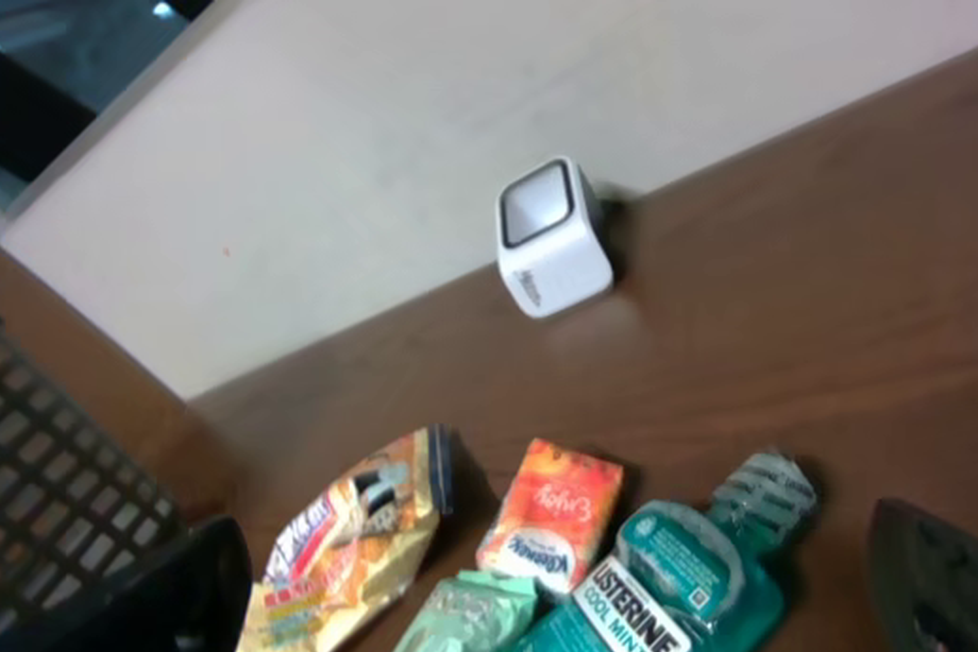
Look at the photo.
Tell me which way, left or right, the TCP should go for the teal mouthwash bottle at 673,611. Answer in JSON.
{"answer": "right"}
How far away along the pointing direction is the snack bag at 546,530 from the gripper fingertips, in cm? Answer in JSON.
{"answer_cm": 15.4}
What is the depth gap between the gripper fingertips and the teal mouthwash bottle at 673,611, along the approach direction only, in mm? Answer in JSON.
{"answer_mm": 90}
